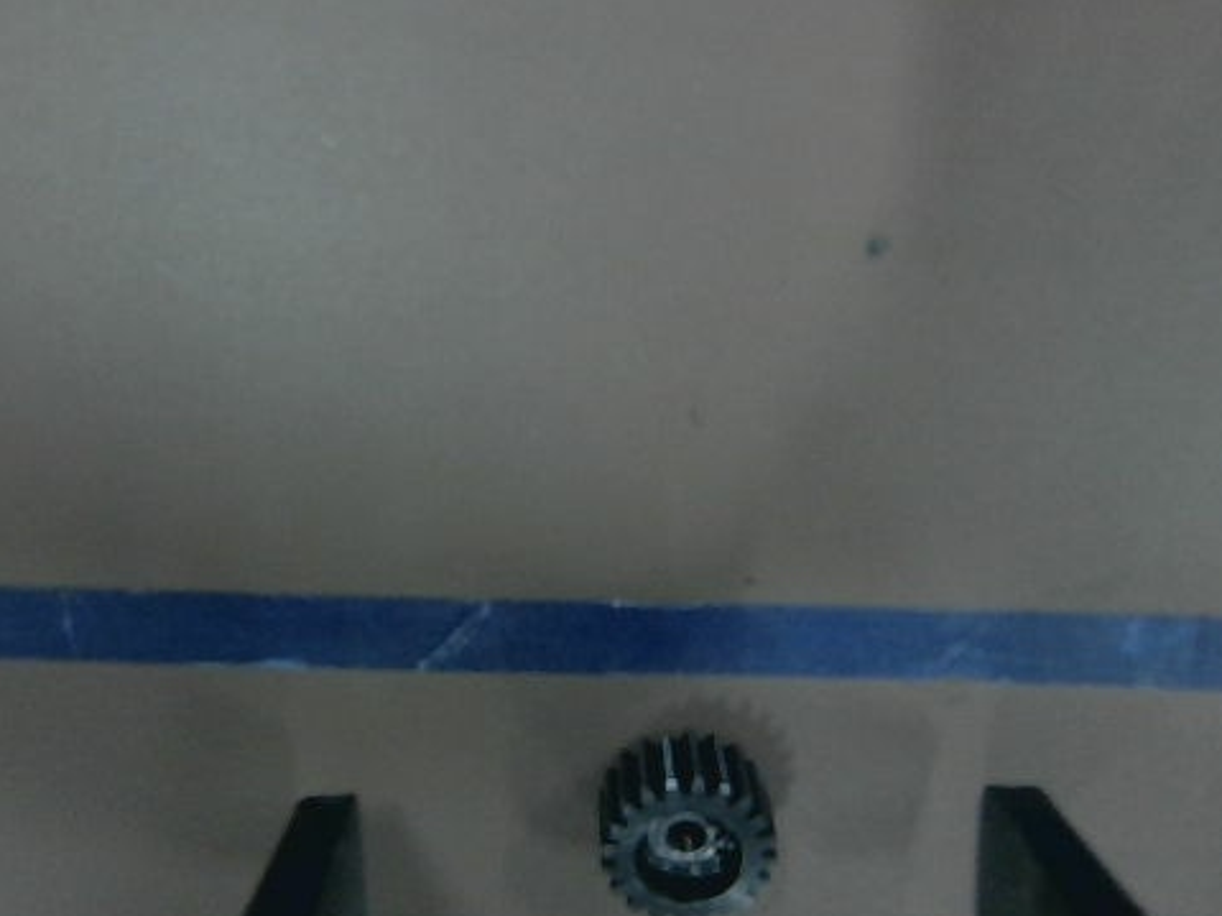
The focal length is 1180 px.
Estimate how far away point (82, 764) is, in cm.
15.3
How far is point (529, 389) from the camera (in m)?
0.139
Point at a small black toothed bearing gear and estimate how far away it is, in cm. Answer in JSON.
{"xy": [687, 830], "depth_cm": 14.9}
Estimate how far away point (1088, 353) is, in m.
0.138
